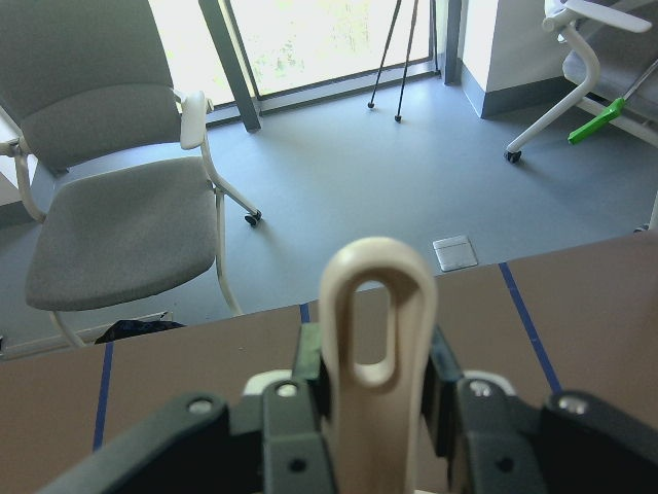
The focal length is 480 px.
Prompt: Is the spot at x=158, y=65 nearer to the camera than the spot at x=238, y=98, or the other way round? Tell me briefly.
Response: Pretty sure it's the spot at x=158, y=65.

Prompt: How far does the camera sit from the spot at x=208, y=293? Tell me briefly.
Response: Its depth is about 1.52 meters.

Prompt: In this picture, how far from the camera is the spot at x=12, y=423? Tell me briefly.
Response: It's about 0.54 meters away.

